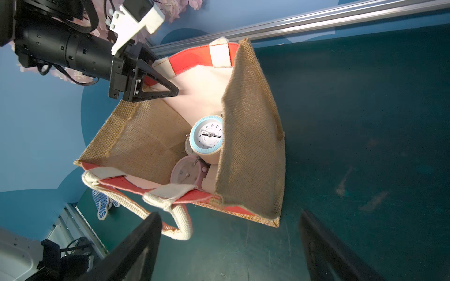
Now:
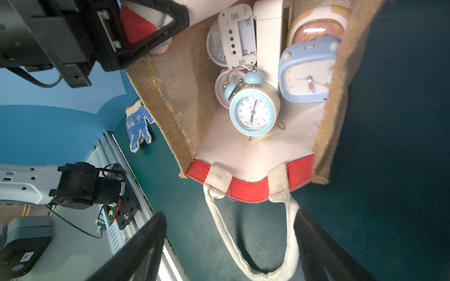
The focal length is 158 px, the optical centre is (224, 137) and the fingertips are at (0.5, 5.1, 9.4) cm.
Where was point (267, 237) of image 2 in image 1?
[229, 265]
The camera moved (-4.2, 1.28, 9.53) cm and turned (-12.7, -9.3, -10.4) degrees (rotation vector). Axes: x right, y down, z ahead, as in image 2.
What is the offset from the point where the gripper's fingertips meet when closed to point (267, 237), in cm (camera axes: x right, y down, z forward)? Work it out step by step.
In image 1: (229, 265)
Lens distortion: small
Without the rotation = (229, 265) rotated by (12.7, 9.3, 10.4) degrees = (235, 217)
Parallax in x = 235 − 267 = -32 px
Pixels from centre = 235 − 224 = 11 px
Depth = (focal length × move right − pixels from centre × move ahead) / parallax = (158 × (-4.2) − 11 × 9.53) / (-32) = (-663.6 − 104.83) / (-32) = -768.43 / (-32) = 24.0 cm
Right of the camera ≈ 6.6 cm
Down from the camera ≈ 14.2 cm
Offset = (right, down, depth) − fingertips = (6.6, 14.2, 24.0) − (0.5, 5.1, 9.4) = (6.1, 9.1, 14.6) cm
Would the fingertips close on that exact spot? no
